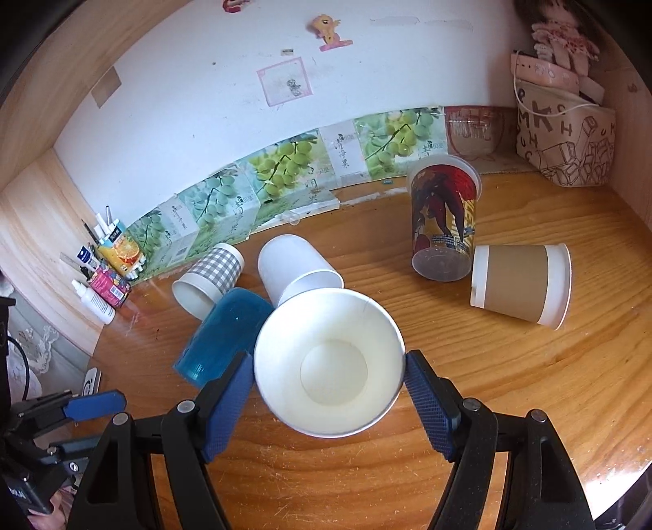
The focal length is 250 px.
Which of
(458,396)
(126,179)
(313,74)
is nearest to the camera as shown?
(458,396)

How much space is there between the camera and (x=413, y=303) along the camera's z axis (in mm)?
225

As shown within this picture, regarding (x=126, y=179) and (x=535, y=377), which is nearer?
(x=535, y=377)

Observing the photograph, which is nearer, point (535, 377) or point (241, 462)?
point (535, 377)

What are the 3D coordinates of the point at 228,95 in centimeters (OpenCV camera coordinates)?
(-16.3, -30.9, 29.1)

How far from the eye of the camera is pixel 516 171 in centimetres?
30.6

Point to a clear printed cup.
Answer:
[443,220]

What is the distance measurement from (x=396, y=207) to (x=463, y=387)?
247mm

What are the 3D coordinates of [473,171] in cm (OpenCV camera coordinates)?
(15.5, -12.6, 21.8)

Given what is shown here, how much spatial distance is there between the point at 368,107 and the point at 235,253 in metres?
0.306

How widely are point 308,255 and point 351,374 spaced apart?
5.37 inches

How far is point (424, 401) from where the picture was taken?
0.089 m

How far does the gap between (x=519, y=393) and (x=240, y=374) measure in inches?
7.72

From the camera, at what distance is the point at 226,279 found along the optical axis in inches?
11.03

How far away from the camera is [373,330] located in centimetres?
12.4

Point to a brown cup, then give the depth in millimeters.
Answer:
(520, 281), 147 millimeters

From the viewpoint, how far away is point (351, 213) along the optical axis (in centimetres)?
34.7

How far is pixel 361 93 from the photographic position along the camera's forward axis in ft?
1.005

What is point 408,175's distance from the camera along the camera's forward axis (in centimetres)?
25.9
